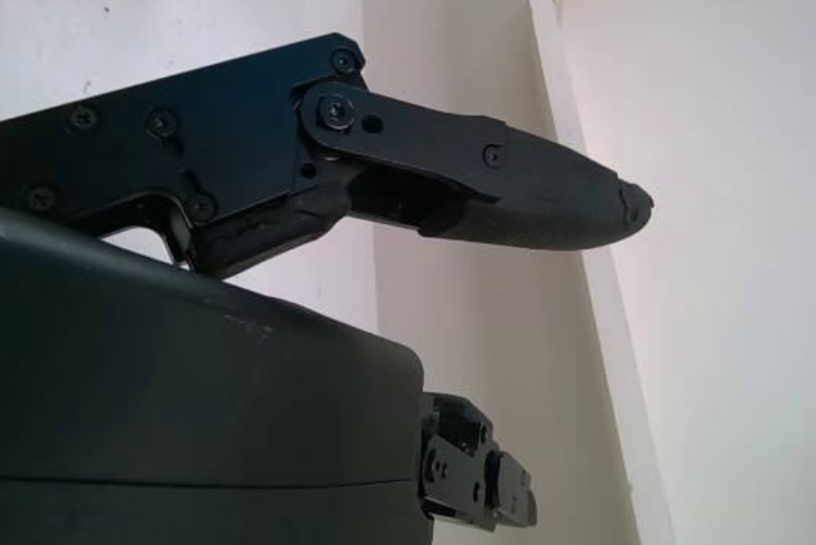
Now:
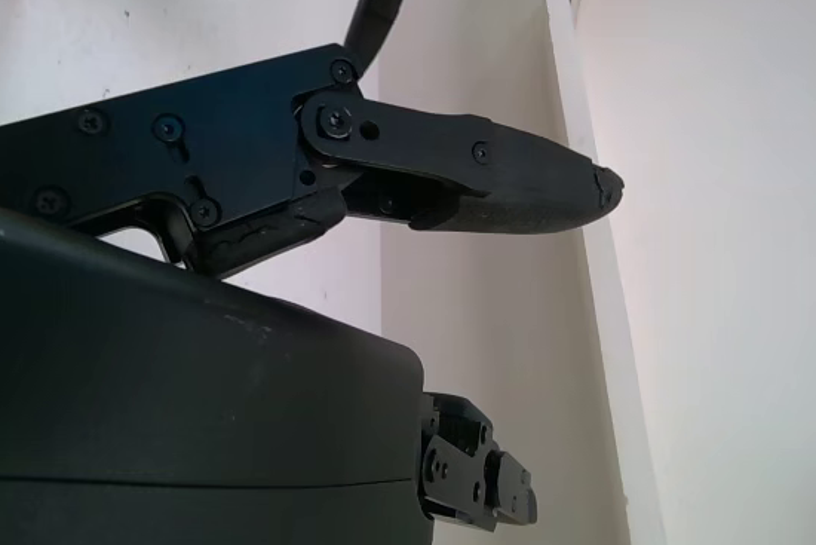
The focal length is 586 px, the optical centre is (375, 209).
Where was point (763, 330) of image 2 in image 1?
[758, 313]
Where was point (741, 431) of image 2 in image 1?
[741, 414]
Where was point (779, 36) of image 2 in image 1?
[760, 23]
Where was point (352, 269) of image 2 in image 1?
[345, 269]
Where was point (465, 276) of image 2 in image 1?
[459, 273]
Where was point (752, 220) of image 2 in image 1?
[743, 204]
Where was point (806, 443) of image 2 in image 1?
[806, 423]
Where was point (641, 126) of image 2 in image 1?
[628, 117]
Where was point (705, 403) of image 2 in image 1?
[704, 388]
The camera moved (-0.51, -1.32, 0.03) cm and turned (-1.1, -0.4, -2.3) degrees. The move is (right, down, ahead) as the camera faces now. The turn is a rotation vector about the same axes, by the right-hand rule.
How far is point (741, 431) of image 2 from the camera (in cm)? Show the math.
In image 1: (741, 414)
Lens distortion: small
Without the rotation = (741, 414) rotated by (1.1, 0.4, 2.3) degrees = (736, 417)
Shift in y = 417 − 431 = -14 px
Pixels from centre = 417 − 209 = 208 px
Depth = (focal length × move down − pixels from centre × move ahead) / shift = (586 × (-1.32) − 208 × 0.03) / (-14) = (-773.52 − 6.24) / (-14) = -779.76 / (-14) = 55.7 cm
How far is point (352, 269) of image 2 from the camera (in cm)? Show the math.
In image 1: (345, 269)
Lens distortion: small
Without the rotation = (345, 269) rotated by (1.1, 0.4, 2.3) degrees = (347, 256)
Shift in y = 256 − 269 = -13 px
Pixels from centre = 256 − 209 = 47 px
Depth = (focal length × move down − pixels from centre × move ahead) / shift = (586 × (-1.32) − 47 × 0.03) / (-13) = (-773.52 − 1.41) / (-13) = -774.93 / (-13) = 59.6 cm
